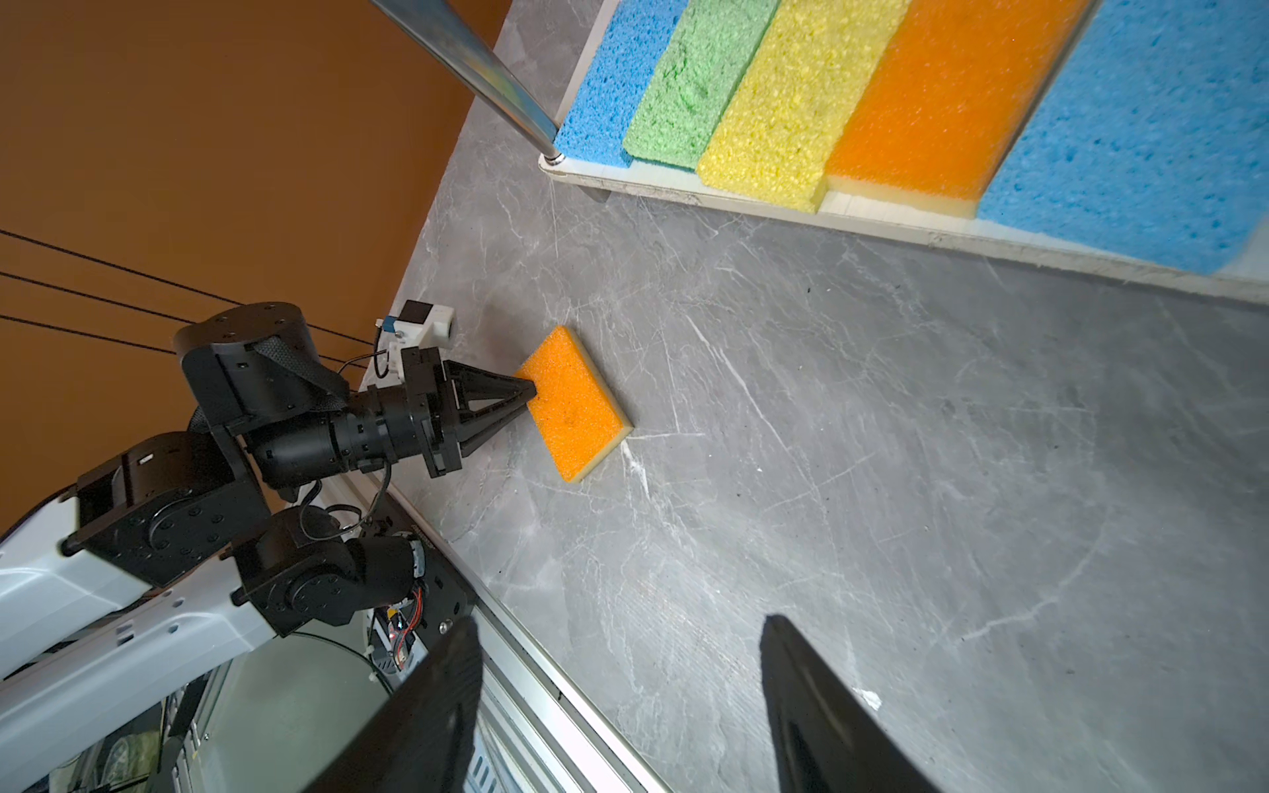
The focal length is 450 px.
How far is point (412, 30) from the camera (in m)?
0.274
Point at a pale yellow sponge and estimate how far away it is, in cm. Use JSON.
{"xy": [826, 39], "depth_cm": 24.8}
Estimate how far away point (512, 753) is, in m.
0.362
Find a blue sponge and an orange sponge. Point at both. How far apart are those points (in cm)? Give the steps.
Blue sponge: pixel (1134, 166), depth ≈ 16.8 cm
Orange sponge: pixel (971, 53), depth ≈ 20.3 cm
Difference across the image ≈ 7.2 cm
Depth difference = 20.3 - 16.8 = 3.5 cm
Total distance = √(difference across the image² + depth difference²) = √(7.2² + 3.5²) = 8.0 cm
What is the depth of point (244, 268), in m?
0.541
